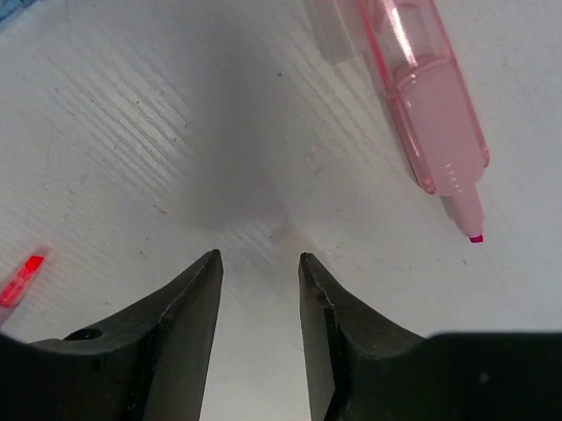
what depth is the pink highlighter near (x=421, y=95) at
Use a full sentence.

The estimated depth of the pink highlighter near (x=421, y=95) from the camera is 13.3 cm.

what depth is pixel (x=204, y=136) at
Use a full sentence.

The estimated depth of pixel (x=204, y=136) from the camera is 14.5 cm.

what depth is pixel (x=509, y=254) at
Use a full sentence.

The estimated depth of pixel (x=509, y=254) from the camera is 18.0 cm.

